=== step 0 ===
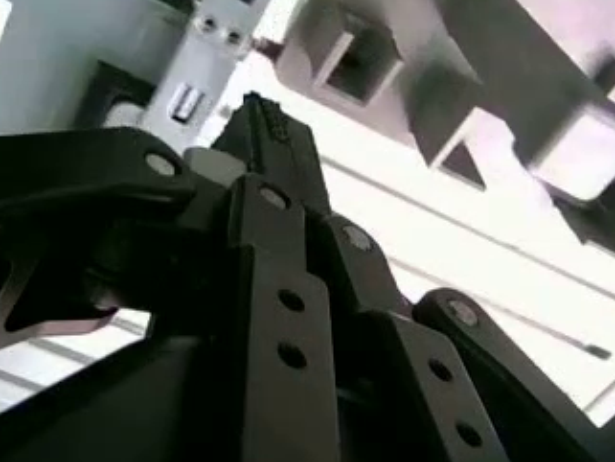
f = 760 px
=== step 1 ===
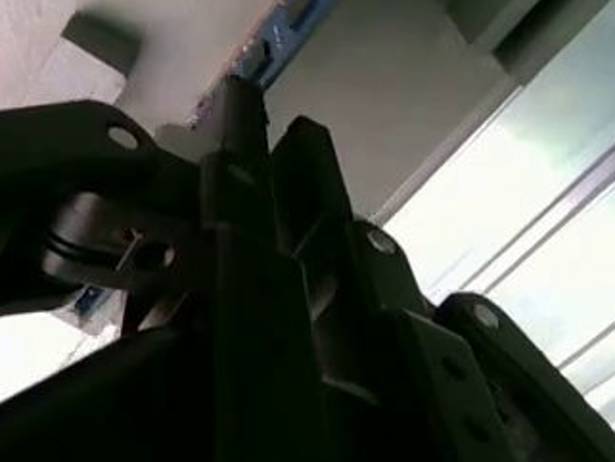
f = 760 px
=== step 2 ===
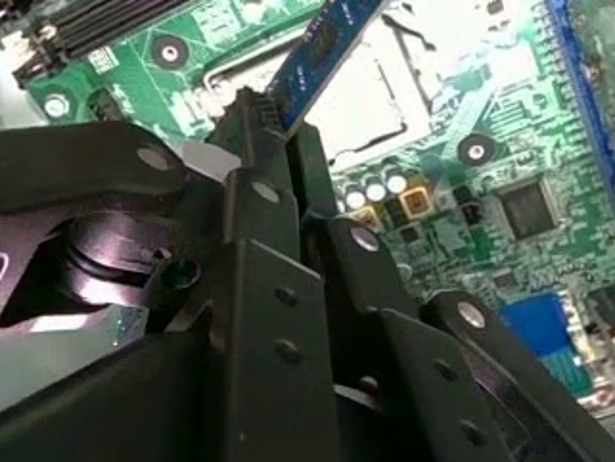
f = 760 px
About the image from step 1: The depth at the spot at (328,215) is 12.8 cm.
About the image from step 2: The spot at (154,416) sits 7.8 cm from the camera.
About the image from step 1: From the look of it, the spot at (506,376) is 11.6 cm from the camera.
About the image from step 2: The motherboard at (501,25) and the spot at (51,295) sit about 17.6 cm from each other.
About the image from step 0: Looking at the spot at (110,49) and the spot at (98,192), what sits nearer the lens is the spot at (98,192).
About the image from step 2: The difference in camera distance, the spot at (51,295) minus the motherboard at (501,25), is -12.8 cm.
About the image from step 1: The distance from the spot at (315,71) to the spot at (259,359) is 10.7 cm.
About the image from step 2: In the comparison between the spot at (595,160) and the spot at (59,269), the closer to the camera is the spot at (59,269).
